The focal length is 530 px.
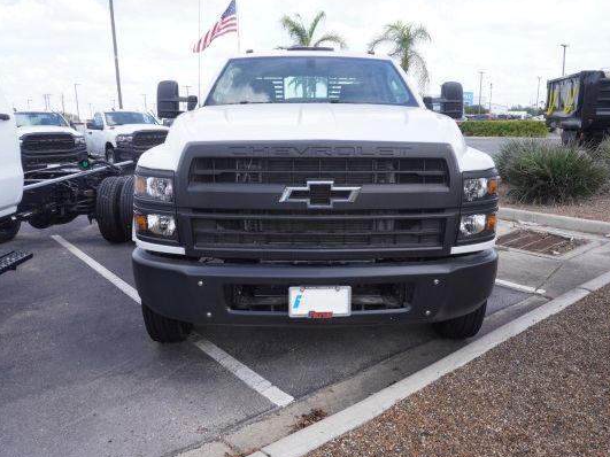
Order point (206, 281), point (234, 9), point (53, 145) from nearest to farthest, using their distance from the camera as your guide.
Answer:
point (206, 281) < point (53, 145) < point (234, 9)

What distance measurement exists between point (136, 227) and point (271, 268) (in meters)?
0.84

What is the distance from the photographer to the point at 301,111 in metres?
3.40

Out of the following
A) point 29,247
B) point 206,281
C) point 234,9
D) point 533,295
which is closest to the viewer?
point 206,281

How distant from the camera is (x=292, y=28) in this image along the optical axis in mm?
26978

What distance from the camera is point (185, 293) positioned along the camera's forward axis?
2.80m

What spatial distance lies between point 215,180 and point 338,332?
165 cm

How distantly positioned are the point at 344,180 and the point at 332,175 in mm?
68

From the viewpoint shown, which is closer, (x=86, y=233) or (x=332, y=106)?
(x=332, y=106)

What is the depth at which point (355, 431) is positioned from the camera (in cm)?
250

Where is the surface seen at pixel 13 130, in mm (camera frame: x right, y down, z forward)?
(-2309, -777, 4182)

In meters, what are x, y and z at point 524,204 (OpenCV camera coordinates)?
(3.42, -0.37, 8.18)

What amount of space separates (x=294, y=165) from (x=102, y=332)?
2.19 meters

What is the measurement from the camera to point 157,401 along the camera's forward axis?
9.86 ft

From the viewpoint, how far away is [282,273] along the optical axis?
2.74 m

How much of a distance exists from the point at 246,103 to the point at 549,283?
3233mm

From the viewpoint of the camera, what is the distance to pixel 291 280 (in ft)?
8.93

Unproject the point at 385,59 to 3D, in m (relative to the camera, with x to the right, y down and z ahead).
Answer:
(0.73, -1.54, 4.78)

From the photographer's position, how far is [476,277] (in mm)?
2933

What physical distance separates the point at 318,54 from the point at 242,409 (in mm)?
3158

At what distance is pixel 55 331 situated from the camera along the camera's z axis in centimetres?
401

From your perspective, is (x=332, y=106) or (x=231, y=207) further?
(x=332, y=106)

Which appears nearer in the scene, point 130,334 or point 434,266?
point 434,266
